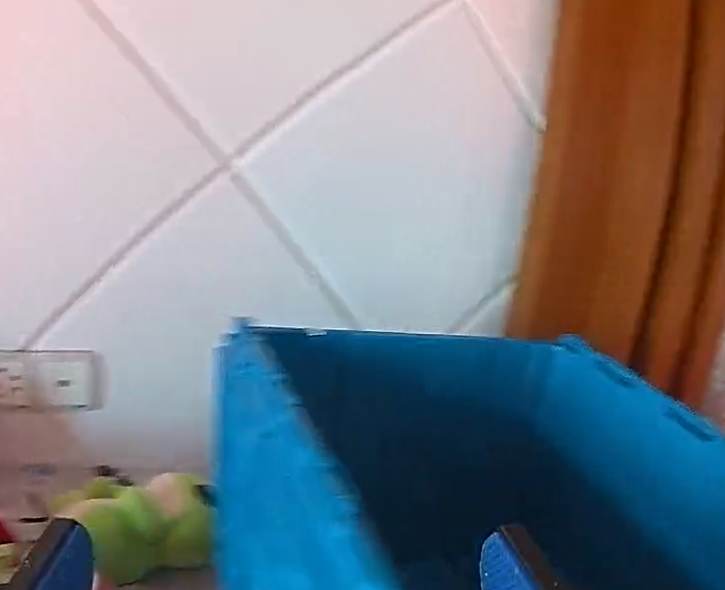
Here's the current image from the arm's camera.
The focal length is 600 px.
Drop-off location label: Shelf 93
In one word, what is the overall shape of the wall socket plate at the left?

Rectangular

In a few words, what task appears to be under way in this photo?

Possibly placing items in a container.

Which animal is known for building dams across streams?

The beaver

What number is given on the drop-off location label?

Shelf 93

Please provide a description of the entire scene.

An open blue bin stands in the foreground, with a soft-looking green object to its left and two gripper fingertips visible along the bottom edge. Behind them is a pale wall marked with diagonal lines, with a socket plate at the left. An orange-brown curtain or similar hanging hangs at the right.

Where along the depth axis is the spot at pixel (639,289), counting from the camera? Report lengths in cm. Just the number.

87.0

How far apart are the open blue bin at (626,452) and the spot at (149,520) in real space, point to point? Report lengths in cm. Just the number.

48.6

